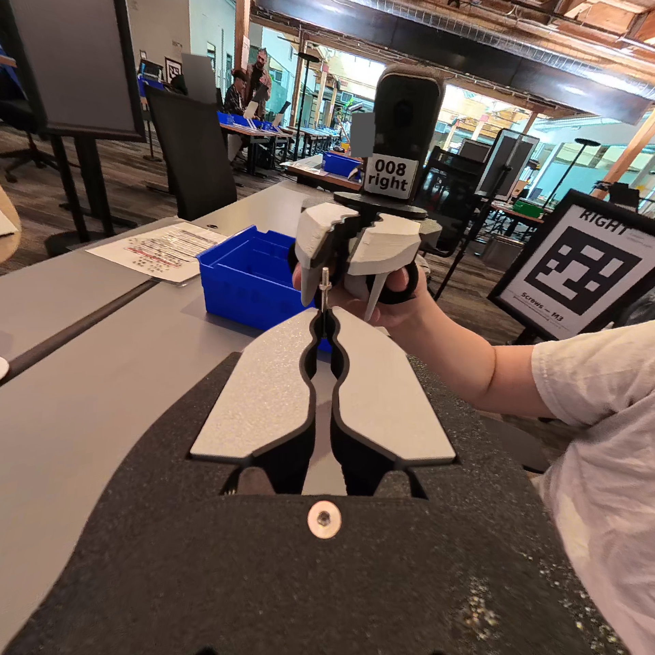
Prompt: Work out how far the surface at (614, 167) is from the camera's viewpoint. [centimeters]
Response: 473.9

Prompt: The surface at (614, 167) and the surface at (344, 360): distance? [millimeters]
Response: 7325

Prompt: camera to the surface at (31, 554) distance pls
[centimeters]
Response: 20.0

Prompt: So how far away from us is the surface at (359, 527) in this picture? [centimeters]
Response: 4.8

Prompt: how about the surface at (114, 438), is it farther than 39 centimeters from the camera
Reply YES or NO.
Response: NO

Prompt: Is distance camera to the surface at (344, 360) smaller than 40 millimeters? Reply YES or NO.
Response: NO

